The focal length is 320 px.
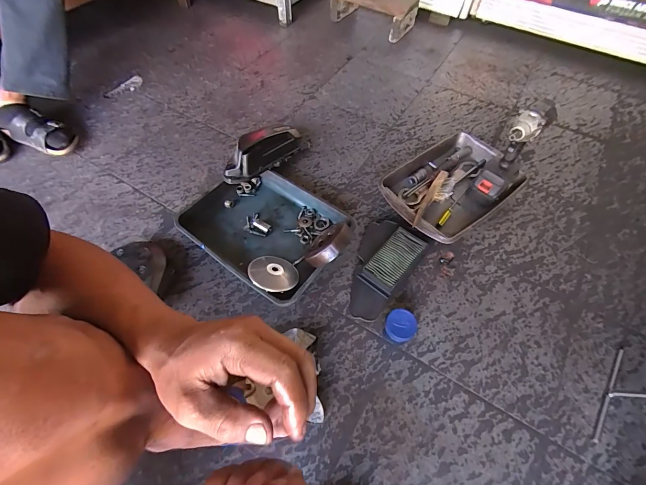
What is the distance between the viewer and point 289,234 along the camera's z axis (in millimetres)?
766

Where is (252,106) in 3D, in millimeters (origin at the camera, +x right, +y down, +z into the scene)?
(-229, -443, 1037)

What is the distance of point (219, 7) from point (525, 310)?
1.569m

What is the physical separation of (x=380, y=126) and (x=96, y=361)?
3.110 ft

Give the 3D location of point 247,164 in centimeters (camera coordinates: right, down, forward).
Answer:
(-17.8, -18.5, 75.2)

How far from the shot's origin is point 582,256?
29.68 inches

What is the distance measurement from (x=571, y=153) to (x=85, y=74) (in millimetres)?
1634

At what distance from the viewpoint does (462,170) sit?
2.927 feet

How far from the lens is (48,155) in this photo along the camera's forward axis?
0.889m

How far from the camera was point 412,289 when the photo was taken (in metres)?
0.707

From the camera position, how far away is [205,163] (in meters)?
0.897

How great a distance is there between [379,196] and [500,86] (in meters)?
0.665

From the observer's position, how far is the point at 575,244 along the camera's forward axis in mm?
772

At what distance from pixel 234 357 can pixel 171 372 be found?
52 mm

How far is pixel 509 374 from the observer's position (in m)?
0.617

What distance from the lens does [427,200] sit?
76.4 cm

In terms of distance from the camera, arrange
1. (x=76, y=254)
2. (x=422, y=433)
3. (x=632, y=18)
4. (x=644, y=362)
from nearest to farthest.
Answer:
(x=76, y=254), (x=422, y=433), (x=644, y=362), (x=632, y=18)

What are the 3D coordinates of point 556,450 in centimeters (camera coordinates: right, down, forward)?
(40.5, 36.1, 55.2)

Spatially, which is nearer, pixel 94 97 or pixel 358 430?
pixel 358 430

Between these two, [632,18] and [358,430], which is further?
[632,18]

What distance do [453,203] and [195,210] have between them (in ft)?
2.136

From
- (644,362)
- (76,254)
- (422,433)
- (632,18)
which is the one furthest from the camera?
(632,18)

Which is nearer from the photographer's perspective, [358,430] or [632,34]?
[358,430]
